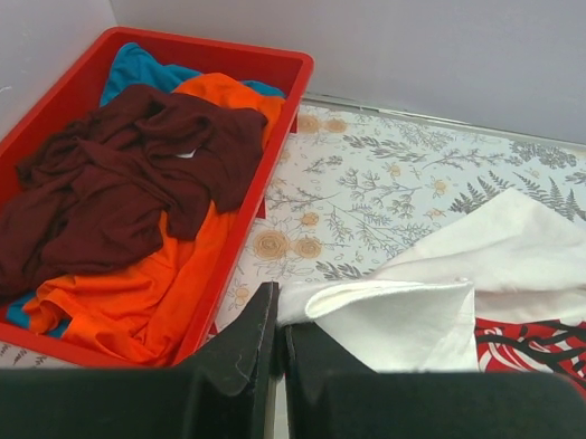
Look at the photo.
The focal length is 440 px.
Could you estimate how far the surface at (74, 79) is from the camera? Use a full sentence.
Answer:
As far as I can tell, the surface at (74, 79) is 531 millimeters from the camera.
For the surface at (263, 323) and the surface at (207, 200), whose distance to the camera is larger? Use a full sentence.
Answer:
Of the surface at (263, 323) and the surface at (207, 200), the camera is farther from the surface at (207, 200).
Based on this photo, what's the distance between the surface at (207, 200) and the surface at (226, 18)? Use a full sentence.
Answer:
The distance separating the surface at (207, 200) and the surface at (226, 18) is roughly 276 millimeters.
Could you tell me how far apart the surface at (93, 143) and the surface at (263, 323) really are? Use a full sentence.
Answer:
The actual distance between the surface at (93, 143) and the surface at (263, 323) is close to 435 millimeters.
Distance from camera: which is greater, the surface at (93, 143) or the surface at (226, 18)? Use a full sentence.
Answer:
Looking at the surface at (93, 143) and the surface at (226, 18), the one further back is the surface at (226, 18).
